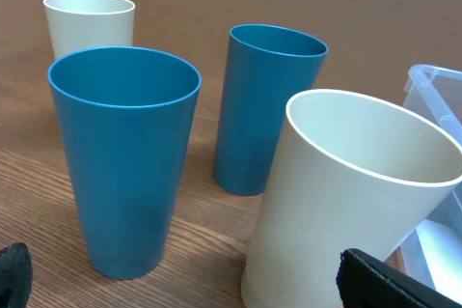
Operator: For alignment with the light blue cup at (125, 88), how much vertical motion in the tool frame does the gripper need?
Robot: up: 9mm
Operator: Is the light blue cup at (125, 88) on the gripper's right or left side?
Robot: left
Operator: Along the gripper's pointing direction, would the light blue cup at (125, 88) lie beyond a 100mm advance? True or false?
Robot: true
